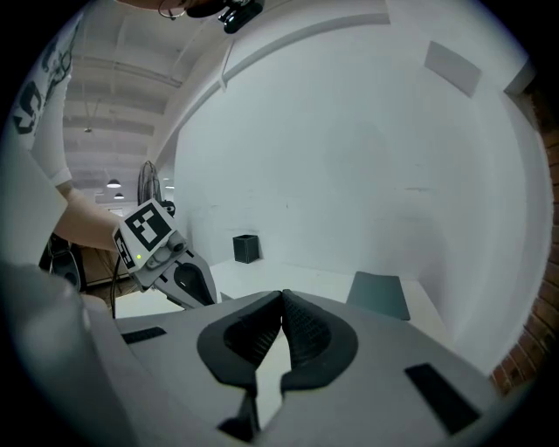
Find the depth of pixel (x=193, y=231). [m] ~1.122 m
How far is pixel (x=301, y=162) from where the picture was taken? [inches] ~20.5 in
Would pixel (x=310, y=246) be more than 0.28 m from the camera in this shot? yes
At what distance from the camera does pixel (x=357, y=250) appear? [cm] ~43.9 cm
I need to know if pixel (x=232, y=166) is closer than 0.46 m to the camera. no
